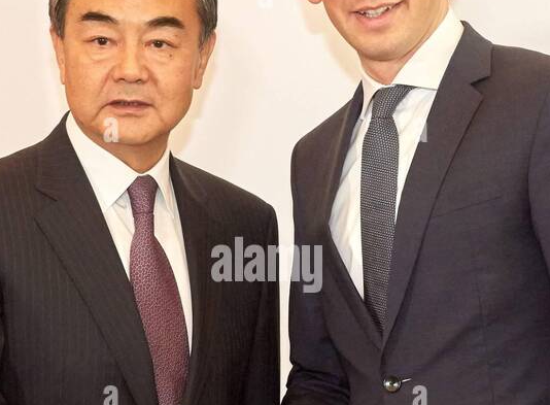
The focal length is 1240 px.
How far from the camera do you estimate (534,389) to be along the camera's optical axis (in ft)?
7.57

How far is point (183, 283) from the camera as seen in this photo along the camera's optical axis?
2691mm

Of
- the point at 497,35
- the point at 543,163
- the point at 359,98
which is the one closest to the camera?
the point at 543,163

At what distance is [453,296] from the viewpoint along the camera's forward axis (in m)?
2.34

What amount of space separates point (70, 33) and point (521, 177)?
1.03 metres

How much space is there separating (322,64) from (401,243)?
1.65m

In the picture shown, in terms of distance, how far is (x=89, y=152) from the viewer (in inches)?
106

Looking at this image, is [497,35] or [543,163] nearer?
[543,163]

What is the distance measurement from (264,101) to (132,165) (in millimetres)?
1300

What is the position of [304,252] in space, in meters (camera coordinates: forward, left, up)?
(2.72, -0.06, -0.11)

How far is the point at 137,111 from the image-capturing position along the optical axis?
104 inches

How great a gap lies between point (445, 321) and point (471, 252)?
0.45 feet

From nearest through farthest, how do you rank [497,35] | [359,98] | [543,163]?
[543,163], [359,98], [497,35]

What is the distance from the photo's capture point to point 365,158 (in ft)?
8.44

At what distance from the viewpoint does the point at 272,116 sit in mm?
3946

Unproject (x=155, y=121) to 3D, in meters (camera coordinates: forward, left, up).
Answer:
(2.65, 0.25, 0.17)

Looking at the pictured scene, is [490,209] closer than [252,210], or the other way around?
[490,209]

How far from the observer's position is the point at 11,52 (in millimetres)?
3897

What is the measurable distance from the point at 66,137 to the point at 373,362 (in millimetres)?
841

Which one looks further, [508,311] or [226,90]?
[226,90]

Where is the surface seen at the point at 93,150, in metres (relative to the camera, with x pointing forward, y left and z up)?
(2.69, 0.39, 0.11)

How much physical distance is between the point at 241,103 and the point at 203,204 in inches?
46.0

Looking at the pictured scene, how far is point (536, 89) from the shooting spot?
2.39m
